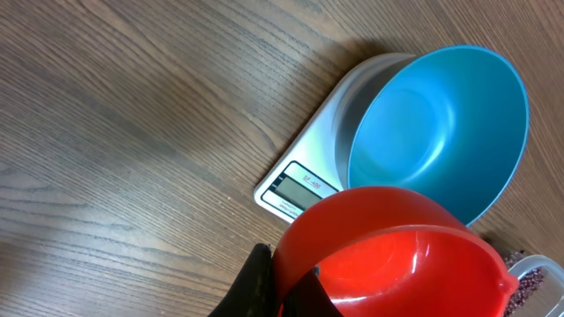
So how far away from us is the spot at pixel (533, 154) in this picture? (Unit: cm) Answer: 40.4
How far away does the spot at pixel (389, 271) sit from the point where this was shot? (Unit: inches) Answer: 4.6
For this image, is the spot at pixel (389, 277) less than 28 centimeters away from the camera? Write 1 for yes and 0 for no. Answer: 1
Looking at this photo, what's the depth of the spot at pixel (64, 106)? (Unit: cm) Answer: 23.9
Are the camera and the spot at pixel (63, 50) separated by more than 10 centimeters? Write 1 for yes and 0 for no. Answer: 1
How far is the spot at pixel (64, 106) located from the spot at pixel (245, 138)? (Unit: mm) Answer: 156
